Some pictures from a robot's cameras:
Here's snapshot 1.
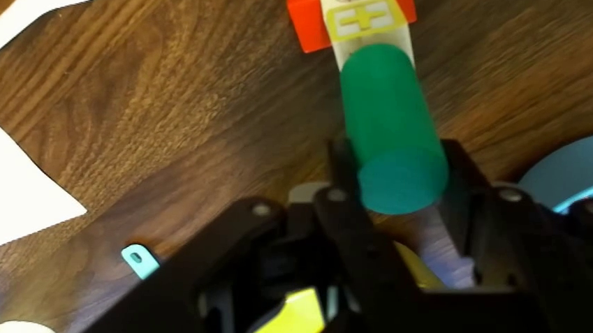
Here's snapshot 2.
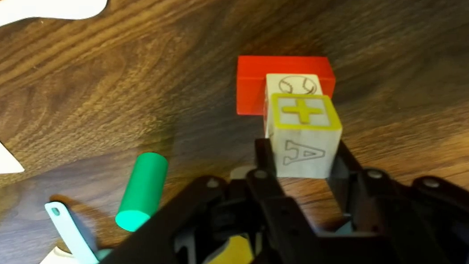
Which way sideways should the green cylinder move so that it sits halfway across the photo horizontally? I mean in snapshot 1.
left
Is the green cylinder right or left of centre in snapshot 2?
left
